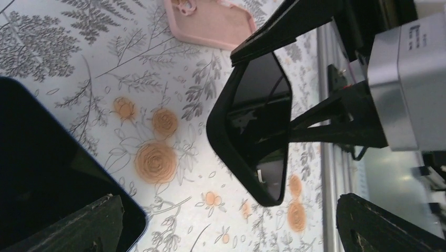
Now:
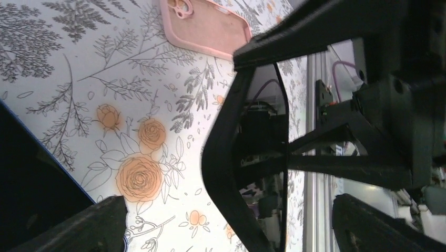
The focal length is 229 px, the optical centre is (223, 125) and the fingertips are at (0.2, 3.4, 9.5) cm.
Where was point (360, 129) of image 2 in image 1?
[350, 101]
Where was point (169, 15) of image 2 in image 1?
[173, 13]
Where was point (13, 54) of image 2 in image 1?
[41, 58]
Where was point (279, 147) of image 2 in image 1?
[281, 126]
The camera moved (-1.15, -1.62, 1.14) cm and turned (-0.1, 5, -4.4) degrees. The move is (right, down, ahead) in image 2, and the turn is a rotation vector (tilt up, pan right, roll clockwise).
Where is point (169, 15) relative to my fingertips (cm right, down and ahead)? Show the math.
Match in image 1: (173, 13)
Lens distortion: small
Without the rotation = (173, 13) rotated by (0.1, -5, 4.4) degrees = (161, 6)
Disparity in y = 6 - 15 = -9 px, too small to triangulate
Depth by eye ≈ 24.0 cm
Right of the camera ≈ -5.8 cm
Down from the camera ≈ -11.7 cm
From the fingertips = (right, down, depth) - fingertips = (-5.8, -11.7, 24.0) - (0.2, 3.4, 9.5) = (-6.0, -15.1, 14.5) cm
Between the fingers? no
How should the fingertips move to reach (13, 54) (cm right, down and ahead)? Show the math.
Match in image 1: (41, 58)
Lens distortion: small
Without the rotation = (41, 58) rotated by (0.1, -5, 4.4) degrees = (12, 37)
Disparity in y = 37 - 54 = -17 px
Pixels from centre = 37 - 125 = -88 px
Depth = (focal length * move down - pixels from centre * move ahead) / disparity = (229 * (-1.62) - (-88) * 1.14) / (-17) = (-370.98 - (-100.32)) / (-17) = -270.66 / (-17) = 15.9 cm
Right of the camera ≈ -14.8 cm
Down from the camera ≈ -5.0 cm
From the fingertips = (right, down, depth) - fingertips = (-14.8, -5.0, 15.9) - (0.2, 3.4, 9.5) = (-15.0, -8.4, 6.4) cm
Between the fingers? no
